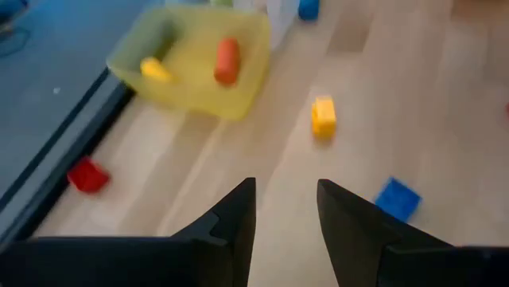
Prompt: How much jaw opening does the small orange block located at (x=322, y=108) require? Tell me briefly.
Response: Around 2.5 centimetres, I'd say.

Prompt: Can you estimate how long the small orange block located at (x=322, y=108) is? Tell me briefly.
Response: Maybe 4.6 centimetres.

Prompt: Let's figure out how wide the red block located at (x=87, y=176) is. Tell me briefly.
Response: Something like 4.0 centimetres.

